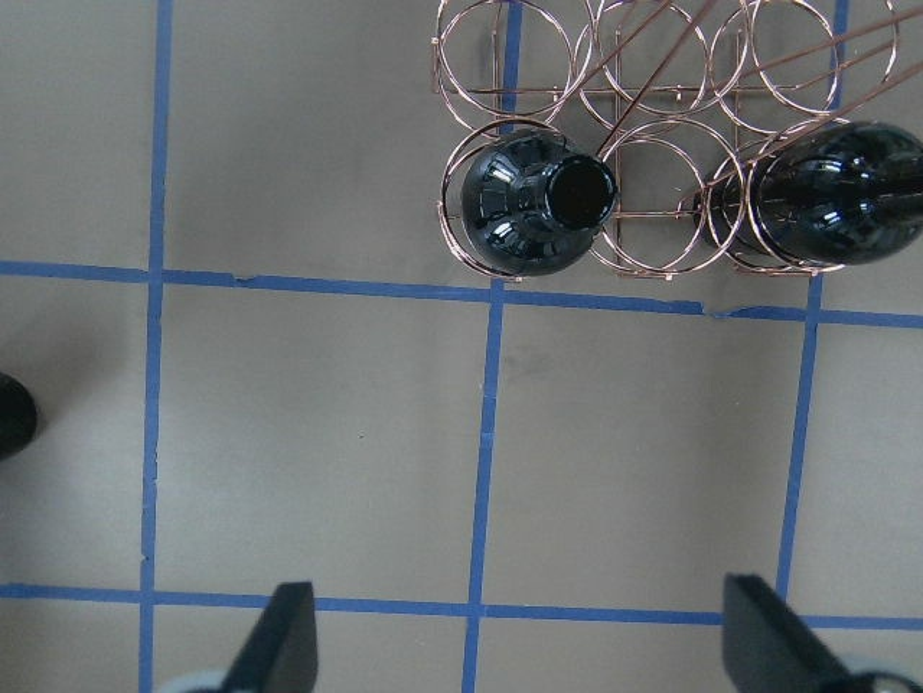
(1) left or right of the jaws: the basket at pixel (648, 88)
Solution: From what I can see, right.
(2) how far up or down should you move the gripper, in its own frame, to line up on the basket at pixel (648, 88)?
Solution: You'd move 8.3 inches up.
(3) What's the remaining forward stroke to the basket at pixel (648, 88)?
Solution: Around 12.9 inches to go.
